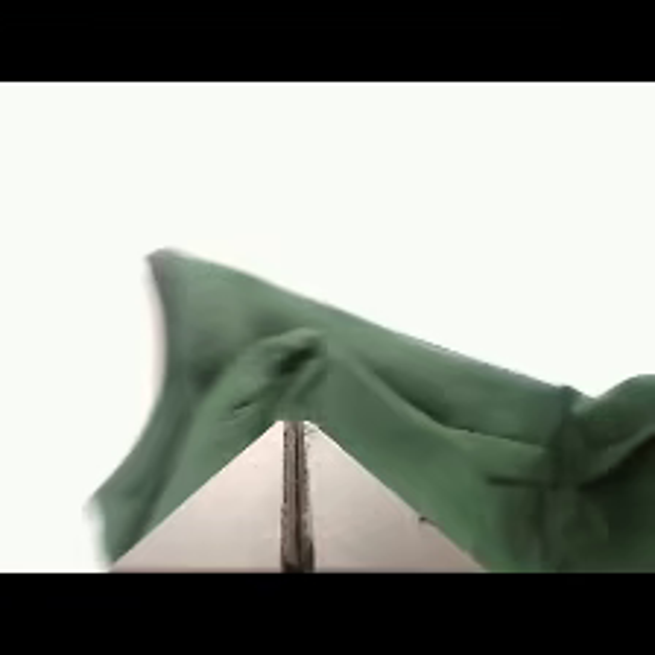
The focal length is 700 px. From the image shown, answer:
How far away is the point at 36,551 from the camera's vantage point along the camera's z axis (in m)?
0.35

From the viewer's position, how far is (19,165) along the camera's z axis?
367 millimetres
